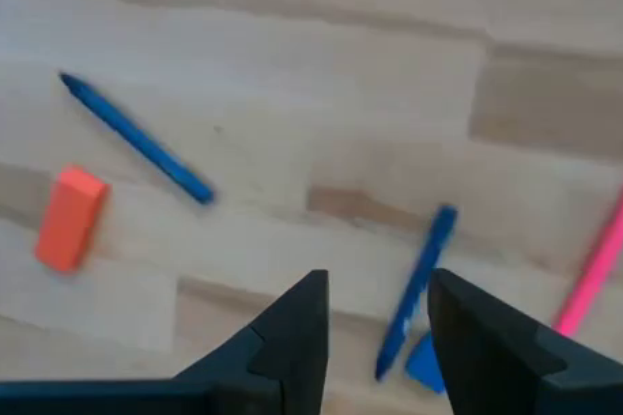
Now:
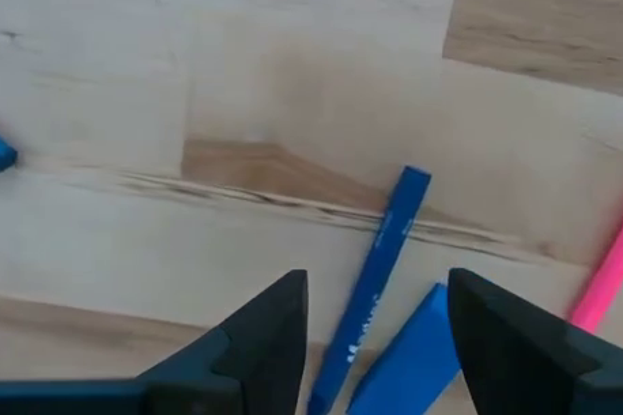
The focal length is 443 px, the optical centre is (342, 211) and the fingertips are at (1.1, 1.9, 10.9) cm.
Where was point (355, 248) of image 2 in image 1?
[409, 256]
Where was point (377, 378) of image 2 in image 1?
[424, 347]
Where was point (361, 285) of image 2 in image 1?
[413, 281]
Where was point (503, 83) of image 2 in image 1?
[507, 153]
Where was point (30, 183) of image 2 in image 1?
[220, 212]
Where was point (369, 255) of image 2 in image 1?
[418, 261]
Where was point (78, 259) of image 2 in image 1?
[242, 259]
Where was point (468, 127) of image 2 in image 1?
[485, 180]
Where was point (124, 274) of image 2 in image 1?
[268, 269]
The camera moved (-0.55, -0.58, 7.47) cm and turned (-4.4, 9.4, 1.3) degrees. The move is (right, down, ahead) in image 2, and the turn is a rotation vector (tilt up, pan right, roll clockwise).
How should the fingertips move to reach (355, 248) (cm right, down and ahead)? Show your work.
In image 1: (409, 256)
Lens distortion: small
Without the rotation = (409, 256) rotated by (4.4, -9.4, -1.3) degrees = (336, 221)
Disparity in y = 221 - 248 = -27 px
Pixels from centre = 221 - 211 = 10 px
Depth = (focal length × move down - pixels from centre × move ahead) / disparity = (443 × (-0.58) - 10 × 7.47) / (-27) = (-256.94 - 74.7) / (-27) = -331.64 / (-27) = 12.3 cm
Right of the camera = (x - centre x) × depth / focal length = (355 - 342) × 12.3 / 443 = 0.4 cm
Down from the camera = (y - centre y) × depth / focal length = (248 - 211) × 12.3 / 443 = 1.0 cm
Offset = (right, down, depth) - fingertips = (0.4, 1.0, 12.3) - (1.1, 1.9, 10.9) = (-0.7, -0.9, 1.4) cm
If I closed now, would that point be between the fingertips? no
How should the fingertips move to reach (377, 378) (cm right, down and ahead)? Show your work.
In image 1: (424, 347)
Lens distortion: small
Without the rotation = (424, 347) rotated by (4.4, -9.4, -1.3) degrees = (352, 308)
Disparity in y = 308 - 378 = -70 px
Pixels from centre = 308 - 211 = 97 px
Depth = (focal length × move down - pixels from centre × move ahead) / disparity = (443 × (-0.58) - 97 × 7.47) / (-70) = (-256.94 - 724.59) / (-70) = -981.53 / (-70) = 14.0 cm
Right of the camera = (x - centre x) × depth / focal length = (377 - 342) × 14.0 / 443 = 1.1 cm
Down from the camera = (y - centre y) × depth / focal length = (378 - 211) × 14.0 / 443 = 5.3 cm
Offset = (right, down, depth) - fingertips = (1.1, 5.3, 14.0) - (1.1, 1.9, 10.9) = (0.0, 3.4, 3.1) cm
If I closed now, would that point be between the fingertips? no
